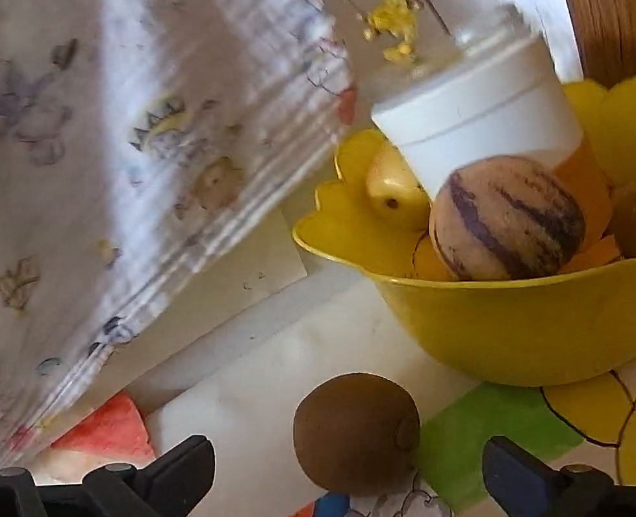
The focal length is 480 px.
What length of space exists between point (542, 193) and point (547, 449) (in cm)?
11.9

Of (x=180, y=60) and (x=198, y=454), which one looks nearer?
(x=198, y=454)

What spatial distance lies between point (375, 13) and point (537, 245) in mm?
161

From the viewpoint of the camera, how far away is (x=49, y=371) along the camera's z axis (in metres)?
0.27

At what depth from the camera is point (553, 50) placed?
0.991ft

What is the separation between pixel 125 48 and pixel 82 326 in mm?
161

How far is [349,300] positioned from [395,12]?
0.19m

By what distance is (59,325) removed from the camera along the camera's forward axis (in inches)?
10.28

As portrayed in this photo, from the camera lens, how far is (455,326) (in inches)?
7.12

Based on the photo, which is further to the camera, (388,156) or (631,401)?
(388,156)

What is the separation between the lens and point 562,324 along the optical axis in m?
0.16

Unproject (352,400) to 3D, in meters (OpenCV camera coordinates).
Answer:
(0.014, 0.059, 0.195)

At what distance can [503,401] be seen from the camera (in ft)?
0.71

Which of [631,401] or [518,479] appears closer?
[518,479]

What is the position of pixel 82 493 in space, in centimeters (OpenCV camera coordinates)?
(-4.5, 4.2, 7.5)

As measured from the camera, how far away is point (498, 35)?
0.526 ft

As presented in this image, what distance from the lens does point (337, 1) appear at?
0.823 feet

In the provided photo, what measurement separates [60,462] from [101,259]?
0.535 feet

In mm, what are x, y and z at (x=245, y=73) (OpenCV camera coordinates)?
(-40, -102, 253)

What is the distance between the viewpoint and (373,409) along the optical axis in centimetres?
19.1

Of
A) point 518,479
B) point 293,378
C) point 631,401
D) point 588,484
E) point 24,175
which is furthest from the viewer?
point 293,378

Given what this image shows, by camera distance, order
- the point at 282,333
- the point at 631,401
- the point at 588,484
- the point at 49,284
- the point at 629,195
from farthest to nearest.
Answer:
the point at 282,333 > the point at 49,284 > the point at 629,195 > the point at 631,401 > the point at 588,484

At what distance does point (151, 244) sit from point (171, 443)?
12.9cm
